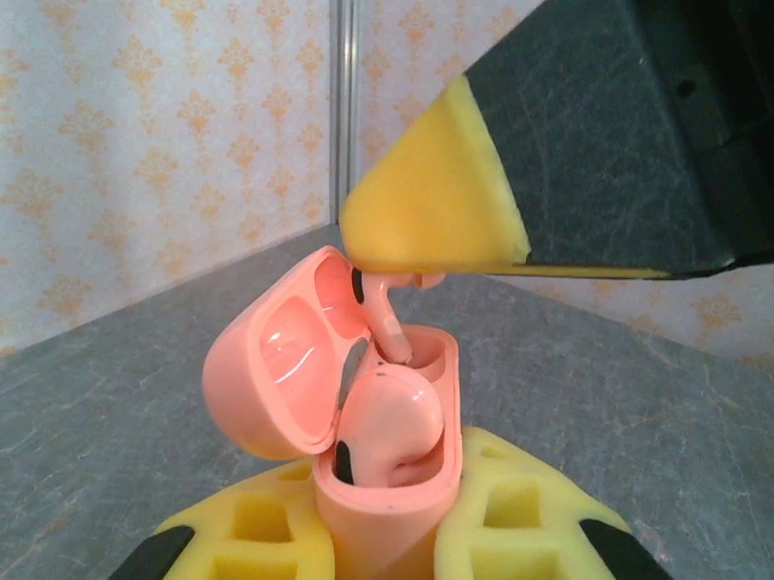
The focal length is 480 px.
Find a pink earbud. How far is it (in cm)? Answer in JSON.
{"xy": [391, 422], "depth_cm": 6.4}
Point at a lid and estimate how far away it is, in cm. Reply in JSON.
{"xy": [316, 323], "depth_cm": 8.1}
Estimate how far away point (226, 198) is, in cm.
71.2
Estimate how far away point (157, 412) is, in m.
0.456
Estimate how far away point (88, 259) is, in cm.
57.3
